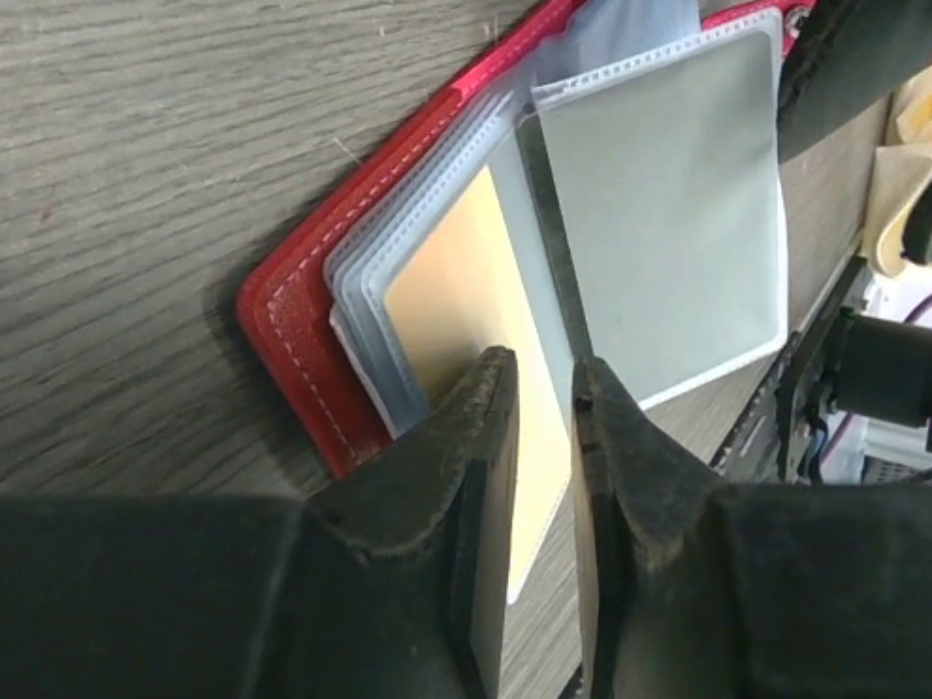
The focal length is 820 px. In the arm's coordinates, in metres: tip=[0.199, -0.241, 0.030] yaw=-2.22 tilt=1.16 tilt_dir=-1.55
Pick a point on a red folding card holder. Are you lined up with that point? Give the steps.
Red folding card holder: at (285, 298)
Where the gripper would land if it went straight down: (447, 348)
Offset right in the image ≈ -0.045 m
Offset up in the image ≈ 0.023 m
Image right, in the arm's axes = (cos(yaw), sin(yaw)) = (cos(-2.22), sin(-2.22)) = (-0.605, -0.797)
Image up, in the arm's axes = (-sin(yaw), cos(yaw)) = (0.797, -0.605)
Move = offset right × image right + offset up × image up = -0.045 × (-0.605, -0.797) + 0.023 × (0.797, -0.605) = (0.046, 0.022) m
Goal = tip + move = (0.199, -0.241) + (0.046, 0.022) = (0.245, -0.219) m
Distance to move = √(0.046² + 0.022²) = 0.051 m
Lined up (within 0.02 m)? 0.051 ≥ 0.02, so no
